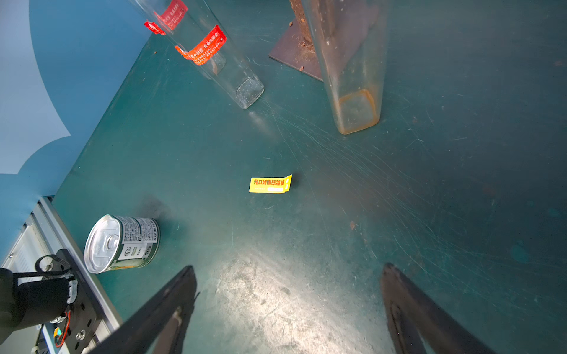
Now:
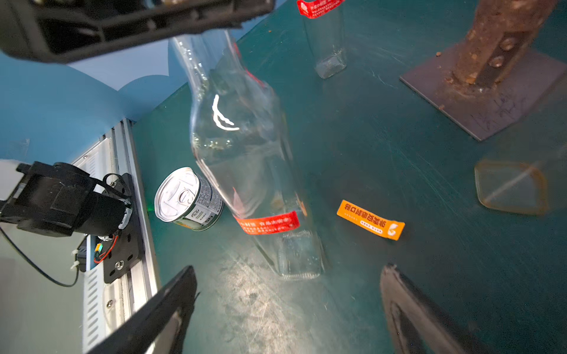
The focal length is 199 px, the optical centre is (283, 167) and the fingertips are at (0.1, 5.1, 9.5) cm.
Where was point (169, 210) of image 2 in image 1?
[102, 260]
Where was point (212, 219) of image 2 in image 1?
[152, 249]
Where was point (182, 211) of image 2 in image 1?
[112, 255]
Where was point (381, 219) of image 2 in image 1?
[281, 179]
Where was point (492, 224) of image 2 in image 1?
[351, 144]
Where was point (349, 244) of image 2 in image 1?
[264, 211]
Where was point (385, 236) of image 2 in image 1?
[285, 191]
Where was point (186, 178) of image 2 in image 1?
[108, 225]
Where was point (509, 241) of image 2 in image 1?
[363, 152]
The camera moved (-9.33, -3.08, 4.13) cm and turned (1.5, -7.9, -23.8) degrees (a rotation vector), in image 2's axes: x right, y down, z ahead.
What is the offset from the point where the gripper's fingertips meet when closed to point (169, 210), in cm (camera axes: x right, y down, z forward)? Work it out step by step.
In image 1: (102, 260)
Lens distortion: small
Corrected for the turn = (102, 260) rotated by (-1.5, 7.9, 23.8) degrees = (126, 188)
Shift in x = 126 - 169 = -43 px
Pixels from centre = 126 - 283 = -157 px
Depth = (focal length * move right - pixels from centre * move ahead) / shift = (199 * (-9.33) - (-157) * 4.13) / (-43) = (-1856.67 - (-648.41)) / (-43) = -1208.26 / (-43) = 28.1 cm
Right of the camera ≈ -16.0 cm
Down from the camera ≈ 5.7 cm
From the fingertips = (right, down, depth) - fingertips = (-16.0, 5.7, 28.1) - (0.1, 5.1, 9.5) = (-16.1, 0.6, 18.6) cm
Between the fingers? no
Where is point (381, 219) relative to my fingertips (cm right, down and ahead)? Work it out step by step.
In image 1: (281, 179)
Lens distortion: small
Corrected for the turn = (281, 179) rotated by (-1.5, 7.9, 23.8) degrees = (302, 188)
Shift in x = 302 - 381 = -79 px
Pixels from centre = 302 - 283 = 19 px
Depth = (focal length * move right - pixels from centre * move ahead) / shift = (199 * (-9.33) - 19 * 4.13) / (-79) = (-1856.67 - 78.47) / (-79) = -1935.14 / (-79) = 24.5 cm
Right of the camera ≈ 12.2 cm
Down from the camera ≈ 6.0 cm
From the fingertips = (right, down, depth) - fingertips = (12.2, 6.0, 24.5) - (0.1, 5.1, 9.5) = (12.1, 0.9, 15.0) cm
Between the fingers? no
